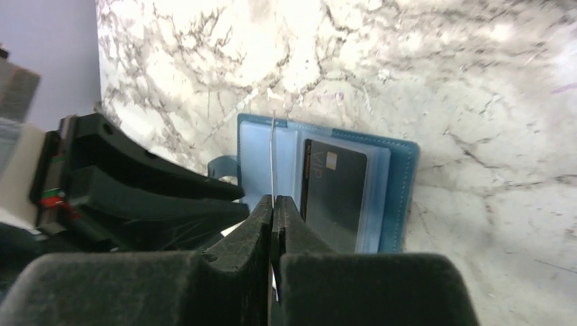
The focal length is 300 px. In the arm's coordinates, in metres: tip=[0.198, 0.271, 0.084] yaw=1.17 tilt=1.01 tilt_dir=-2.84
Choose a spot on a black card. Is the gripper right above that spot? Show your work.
Black card: pixel (335, 164)
Where the gripper would land: (344, 181)
Error right in the image ≈ -0.007 m
Error up in the image ≈ 0.010 m
Image right, in the arm's axes = (cos(yaw), sin(yaw)) = (cos(1.17), sin(1.17)) = (0.390, 0.921)
Image up, in the arm's axes = (-sin(yaw), cos(yaw)) = (-0.921, 0.390)
Move = error right × image right + error up × image up = -0.007 × (0.390, 0.921) + 0.010 × (-0.921, 0.390) = (-0.012, -0.003) m
Goal = tip + move = (0.198, 0.271) + (-0.012, -0.003) = (0.186, 0.268) m
Distance to move = √((-0.012)² + (-0.003)²) = 0.012 m
Lined up (within 0.02 m)? 0.012 < 0.02, so yes
